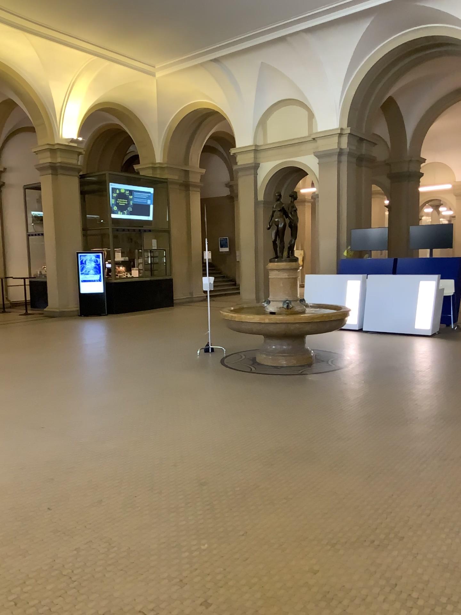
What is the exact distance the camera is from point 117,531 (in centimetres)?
298

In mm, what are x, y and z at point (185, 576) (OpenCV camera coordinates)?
(-223, 1380, 2555)

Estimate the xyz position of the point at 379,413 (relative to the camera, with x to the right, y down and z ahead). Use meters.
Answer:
(1.44, 1.08, 4.91)

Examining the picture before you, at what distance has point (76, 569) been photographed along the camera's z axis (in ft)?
8.62

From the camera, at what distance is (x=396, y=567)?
259cm

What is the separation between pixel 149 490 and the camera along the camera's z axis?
11.5 ft

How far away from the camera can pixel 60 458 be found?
4055 millimetres

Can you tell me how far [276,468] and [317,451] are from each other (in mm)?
460

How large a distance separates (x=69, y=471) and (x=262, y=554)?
177 cm

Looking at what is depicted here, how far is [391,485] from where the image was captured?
11.4 feet

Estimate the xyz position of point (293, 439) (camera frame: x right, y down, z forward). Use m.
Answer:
(0.54, 1.19, 4.37)

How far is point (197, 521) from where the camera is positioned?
3068 millimetres

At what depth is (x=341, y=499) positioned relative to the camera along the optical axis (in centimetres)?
329

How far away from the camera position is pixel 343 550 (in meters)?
2.74
